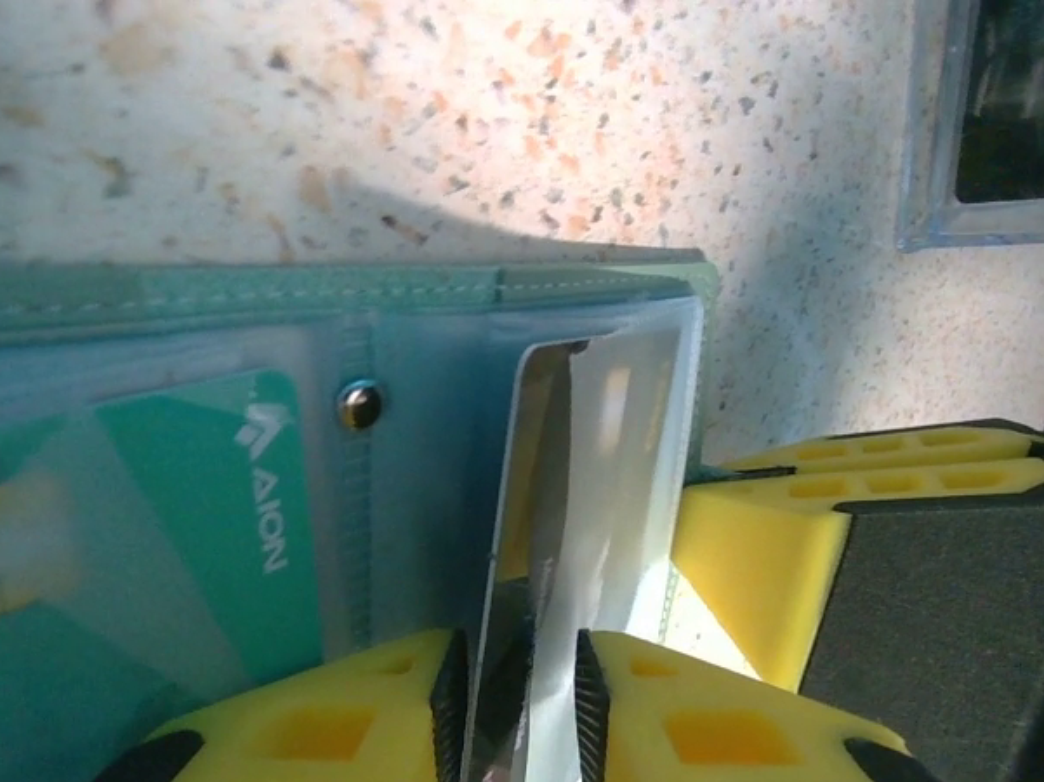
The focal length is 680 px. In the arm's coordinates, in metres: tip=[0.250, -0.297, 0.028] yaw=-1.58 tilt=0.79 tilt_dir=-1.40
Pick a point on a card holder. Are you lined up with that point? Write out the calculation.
Card holder: at (165, 296)
Spot straight below the gripper: (499, 649)
Error right in the image: about -0.031 m
Error up in the image: about 0.053 m
Image right, in the arm's axes = (cos(yaw), sin(yaw)) = (cos(-1.58), sin(-1.58)) = (-0.009, -1.000)
Image up, in the arm's axes = (-sin(yaw), cos(yaw)) = (1.000, -0.009)
Move = error right * image right + error up * image up = -0.031 * (-0.009, -1.000) + 0.053 * (1.000, -0.009) = (0.053, 0.031) m
Goal = tip + move = (0.250, -0.297) + (0.053, 0.031) = (0.303, -0.266) m
Distance to move = sqrt(0.053^2 + 0.031^2) = 0.061 m
Lined up (within 0.02 m)? 0.061 >= 0.02, so no
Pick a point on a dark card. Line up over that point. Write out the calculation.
Dark card: at (539, 523)
Spot straight below the gripper: (499, 649)
Error right in the image: about 0.009 m
Error up in the image: about 0.016 m
Image right, in the arm's axes = (cos(yaw), sin(yaw)) = (cos(-1.58), sin(-1.58)) = (-0.009, -1.000)
Image up, in the arm's axes = (-sin(yaw), cos(yaw)) = (1.000, -0.009)
Move = error right * image right + error up * image up = 0.009 * (-0.009, -1.000) + 0.016 * (1.000, -0.009) = (0.016, -0.009) m
Goal = tip + move = (0.250, -0.297) + (0.016, -0.009) = (0.266, -0.306) m
Distance to move = sqrt(0.016^2 + (-0.009)^2) = 0.018 m
Lined up to begin with (within 0.02 m)? 0.018 < 0.02, so yes
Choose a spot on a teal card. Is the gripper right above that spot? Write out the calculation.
Teal card: at (200, 506)
Spot straight below the gripper: (499, 649)
Error right in the image: about -0.034 m
Error up in the image: about 0.034 m
Image right, in the arm's axes = (cos(yaw), sin(yaw)) = (cos(-1.58), sin(-1.58)) = (-0.009, -1.000)
Image up, in the arm's axes = (-sin(yaw), cos(yaw)) = (1.000, -0.009)
Move = error right * image right + error up * image up = -0.034 * (-0.009, -1.000) + 0.034 * (1.000, -0.009) = (0.034, 0.034) m
Goal = tip + move = (0.250, -0.297) + (0.034, 0.034) = (0.284, -0.263) m
Distance to move = sqrt(0.034^2 + 0.034^2) = 0.048 m
Lined up (within 0.02 m)? 0.048 >= 0.02, so no
